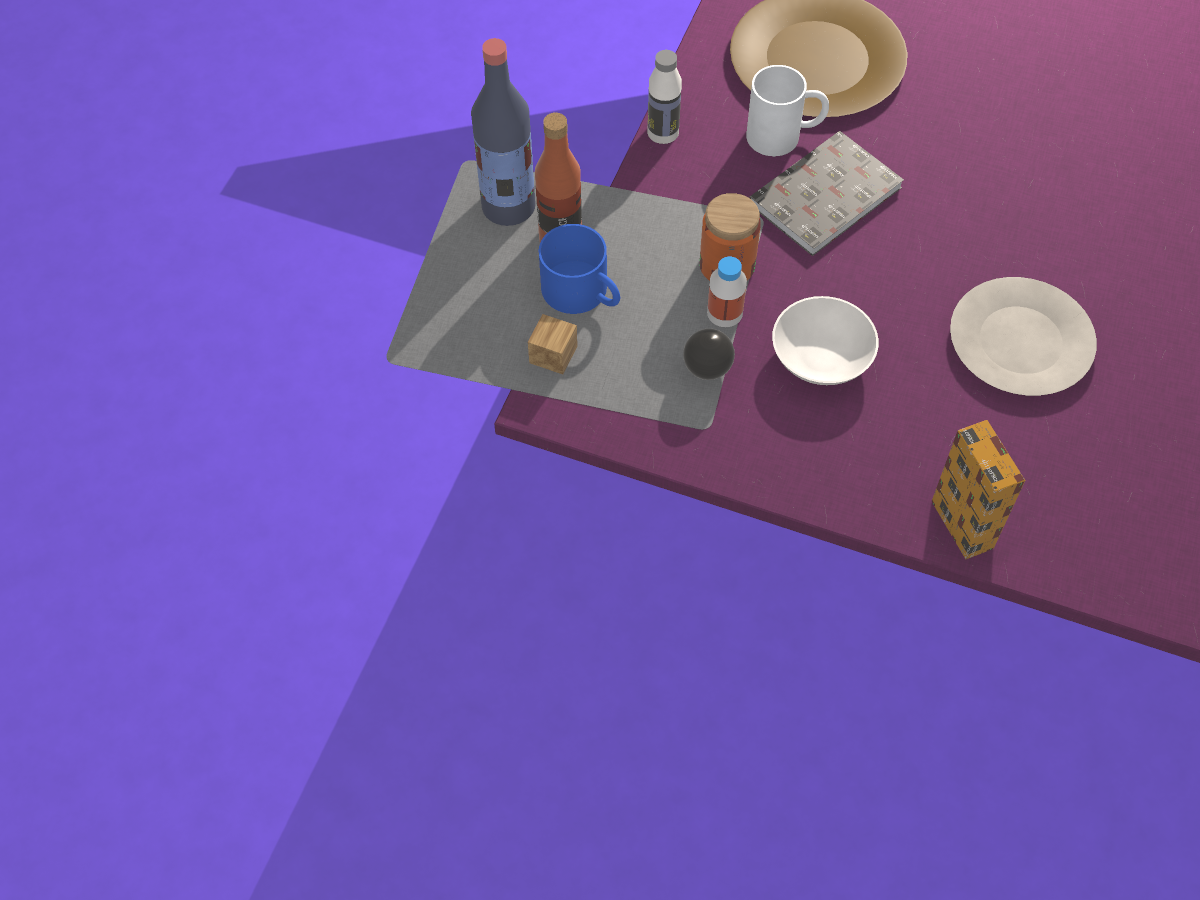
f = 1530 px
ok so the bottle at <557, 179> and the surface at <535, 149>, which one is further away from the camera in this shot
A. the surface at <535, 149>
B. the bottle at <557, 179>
A.
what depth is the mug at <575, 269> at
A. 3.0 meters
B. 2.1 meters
B.
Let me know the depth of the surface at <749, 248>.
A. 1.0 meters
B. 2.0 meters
B.
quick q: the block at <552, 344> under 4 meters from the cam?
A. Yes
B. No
A.
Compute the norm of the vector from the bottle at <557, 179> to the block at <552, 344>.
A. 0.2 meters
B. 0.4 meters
A.
